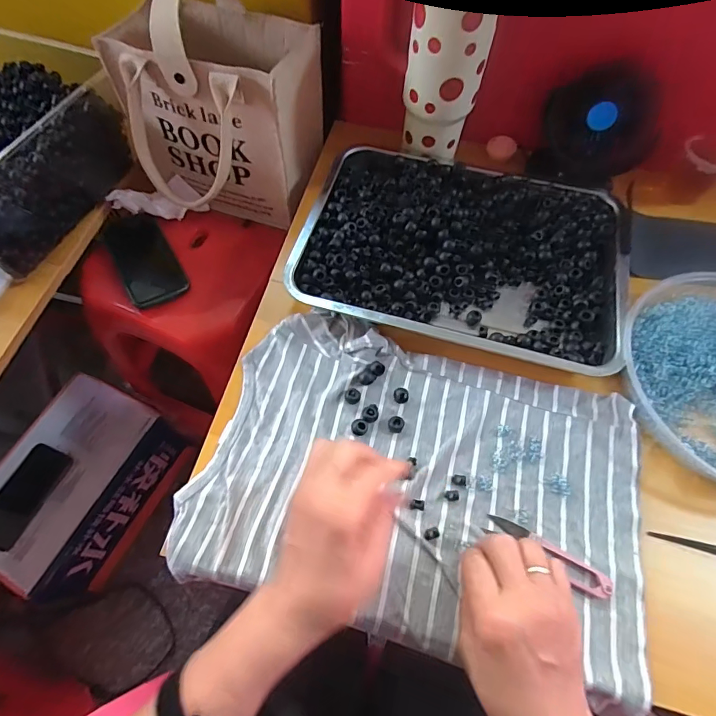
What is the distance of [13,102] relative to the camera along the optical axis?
0.534m

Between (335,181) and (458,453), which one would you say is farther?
(335,181)

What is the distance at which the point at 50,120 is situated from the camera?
0.491 metres

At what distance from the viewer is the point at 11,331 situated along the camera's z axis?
51.2cm

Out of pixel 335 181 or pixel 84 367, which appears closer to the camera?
pixel 335 181

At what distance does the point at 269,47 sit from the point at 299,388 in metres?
0.423

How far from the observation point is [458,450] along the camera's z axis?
1.379ft

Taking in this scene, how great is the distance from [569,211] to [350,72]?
33.1 cm

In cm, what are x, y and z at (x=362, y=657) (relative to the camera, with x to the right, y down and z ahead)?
(0.4, 32.8, 49.1)

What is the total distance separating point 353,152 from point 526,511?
44.4cm

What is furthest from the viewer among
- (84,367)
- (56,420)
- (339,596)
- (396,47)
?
(84,367)

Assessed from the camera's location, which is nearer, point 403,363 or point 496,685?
point 496,685

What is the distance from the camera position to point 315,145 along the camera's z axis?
23.91 inches

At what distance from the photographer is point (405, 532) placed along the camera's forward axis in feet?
1.263

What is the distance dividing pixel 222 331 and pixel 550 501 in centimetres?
42.5

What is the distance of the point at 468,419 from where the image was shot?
0.435 m

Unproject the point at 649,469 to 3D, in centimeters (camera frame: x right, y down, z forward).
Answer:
(26.7, 10.3, 42.5)

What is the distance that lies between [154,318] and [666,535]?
607 mm

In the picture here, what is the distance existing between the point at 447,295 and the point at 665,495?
0.274 meters

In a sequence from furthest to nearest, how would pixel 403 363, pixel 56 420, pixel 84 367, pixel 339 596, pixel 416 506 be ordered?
pixel 84 367
pixel 56 420
pixel 403 363
pixel 416 506
pixel 339 596

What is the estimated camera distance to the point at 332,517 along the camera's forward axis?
29.7cm

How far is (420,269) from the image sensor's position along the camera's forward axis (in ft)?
1.628

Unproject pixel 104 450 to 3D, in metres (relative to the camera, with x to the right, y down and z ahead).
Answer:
(-0.440, 0.161, 0.747)
